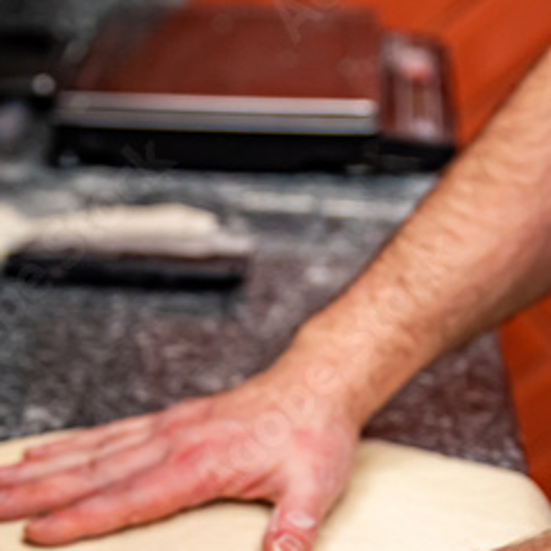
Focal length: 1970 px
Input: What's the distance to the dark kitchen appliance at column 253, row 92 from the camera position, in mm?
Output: 1750
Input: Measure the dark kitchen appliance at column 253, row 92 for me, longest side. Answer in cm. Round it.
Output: 35
